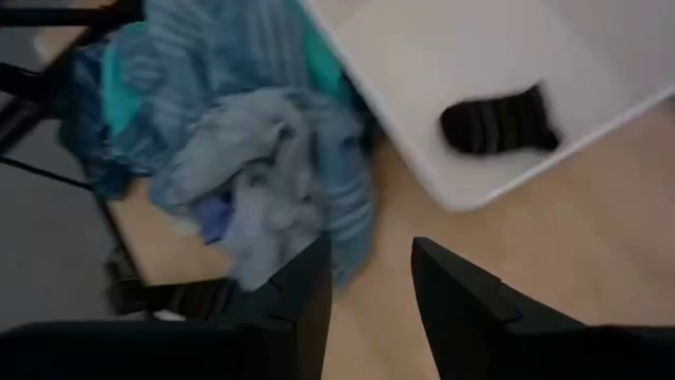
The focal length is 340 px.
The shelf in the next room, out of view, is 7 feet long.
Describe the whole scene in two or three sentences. A gripper with two dark fingers is held over a light tan surface. To the upper left is a rumpled heap of blue, grey and teal fabric, and to the upper right is a white bin holding a small dark striped item. The picture is dim and somewhat blurry.
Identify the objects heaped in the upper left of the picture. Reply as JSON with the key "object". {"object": "pile of clothes"}
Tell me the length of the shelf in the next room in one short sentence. The shelf is 7 feet long.
What distance separates the spot near (496,120) from the camera, in centimeters? No need to be exact. Close to 41 cm.
Length of the straight line joining the surface at (19,183) and the spot near (496,120), in centimeters? No need to be exact. It comes to 210 cm.
What distance is the surface at (19,183) from the camera at, in centimeters? No need to be exact. Close to 162 cm.
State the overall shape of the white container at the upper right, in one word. Rectangular
Next: the surface at (608,238) or the surface at (35,269), which is closer to the camera? The surface at (608,238) is nearer.
